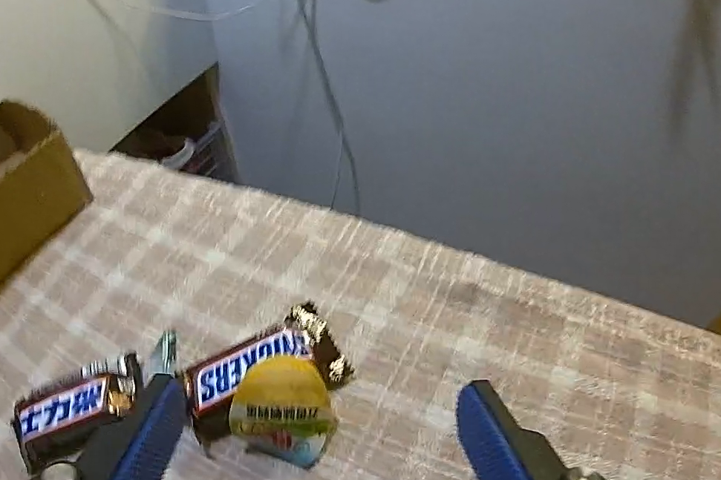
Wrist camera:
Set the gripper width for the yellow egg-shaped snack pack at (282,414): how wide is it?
Around 4.3 centimetres across.
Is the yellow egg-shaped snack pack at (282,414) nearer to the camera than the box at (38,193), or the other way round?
It looks like the yellow egg-shaped snack pack is nearer.
